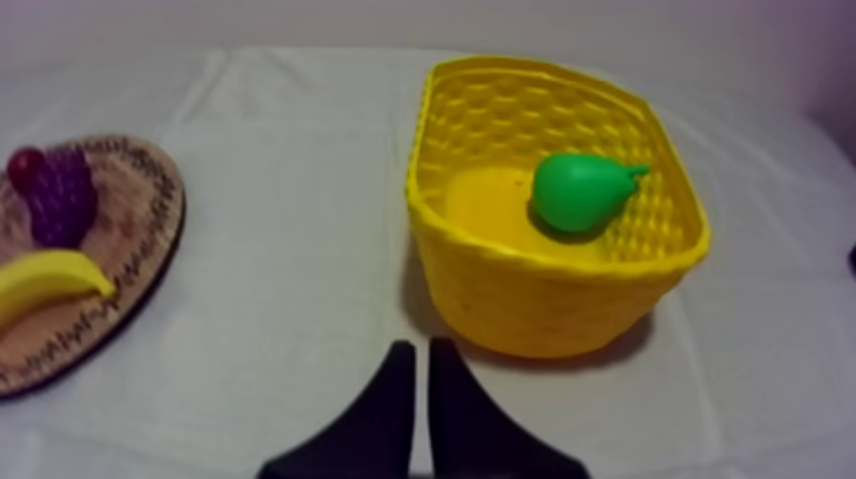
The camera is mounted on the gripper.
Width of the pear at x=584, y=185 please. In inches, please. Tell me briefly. The pear at x=584, y=185: about 2.8 inches.
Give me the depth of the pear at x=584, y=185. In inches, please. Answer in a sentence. Its depth is about 14.0 inches.
